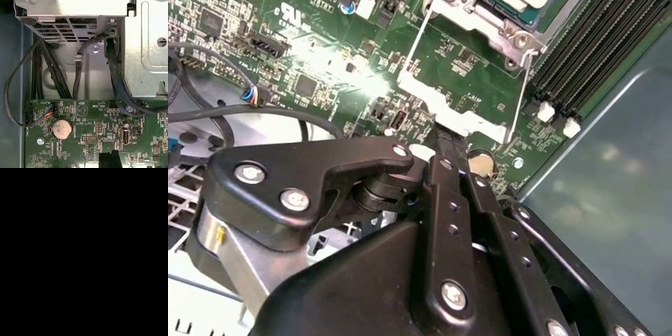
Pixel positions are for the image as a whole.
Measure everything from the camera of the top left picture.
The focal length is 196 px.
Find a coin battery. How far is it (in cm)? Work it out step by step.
Pixel: (60, 129)
Edge pixels: (52, 129), (72, 129)
Size in pixels = 72 − 52 = 20 px
True size ≈ 2.1 cm
Depth = focal length × true size / size in pixels = 196 × 2.1 / 20 = 20.6 cm
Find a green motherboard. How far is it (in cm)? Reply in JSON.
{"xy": [90, 122], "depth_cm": 20.7}
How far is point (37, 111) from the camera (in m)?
0.207
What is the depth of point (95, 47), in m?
0.218
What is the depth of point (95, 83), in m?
0.222
